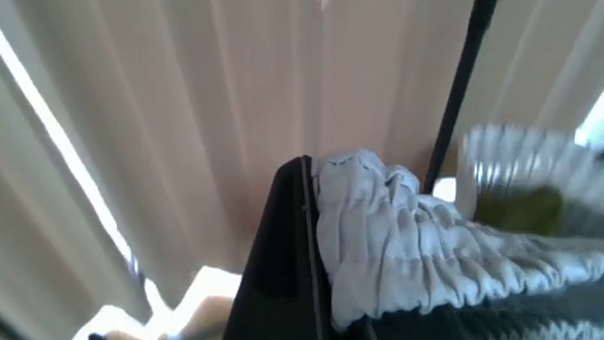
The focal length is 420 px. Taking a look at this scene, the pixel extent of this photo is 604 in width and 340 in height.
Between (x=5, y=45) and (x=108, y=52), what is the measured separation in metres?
0.123

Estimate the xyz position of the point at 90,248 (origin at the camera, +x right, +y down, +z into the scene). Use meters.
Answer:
(-0.419, 0.154, 0.796)

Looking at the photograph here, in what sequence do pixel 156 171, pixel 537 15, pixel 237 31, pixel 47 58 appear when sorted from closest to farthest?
1. pixel 47 58
2. pixel 237 31
3. pixel 156 171
4. pixel 537 15

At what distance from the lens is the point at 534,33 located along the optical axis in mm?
931

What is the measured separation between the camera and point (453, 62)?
88.3 centimetres

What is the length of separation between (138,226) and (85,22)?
0.409 m

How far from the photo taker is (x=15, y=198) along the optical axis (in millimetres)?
697

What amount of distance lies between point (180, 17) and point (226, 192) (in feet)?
1.228

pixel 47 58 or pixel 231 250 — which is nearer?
pixel 47 58

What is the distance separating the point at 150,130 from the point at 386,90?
46.4 centimetres

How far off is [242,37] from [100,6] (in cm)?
20.3

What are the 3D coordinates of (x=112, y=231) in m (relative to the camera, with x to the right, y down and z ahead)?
(-0.370, 0.120, 0.786)

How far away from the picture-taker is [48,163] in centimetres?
63.7

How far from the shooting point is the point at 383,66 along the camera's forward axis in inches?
31.81

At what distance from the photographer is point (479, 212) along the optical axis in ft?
2.243

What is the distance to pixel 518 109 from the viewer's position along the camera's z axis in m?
1.105

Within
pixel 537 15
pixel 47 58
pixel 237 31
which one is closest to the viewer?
pixel 47 58

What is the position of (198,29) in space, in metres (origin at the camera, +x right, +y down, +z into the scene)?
(-0.152, -0.205, 0.609)

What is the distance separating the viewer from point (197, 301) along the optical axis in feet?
3.422

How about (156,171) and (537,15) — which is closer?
(156,171)

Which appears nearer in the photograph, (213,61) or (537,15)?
(213,61)

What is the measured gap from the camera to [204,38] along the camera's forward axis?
622 mm

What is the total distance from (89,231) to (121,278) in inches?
6.62
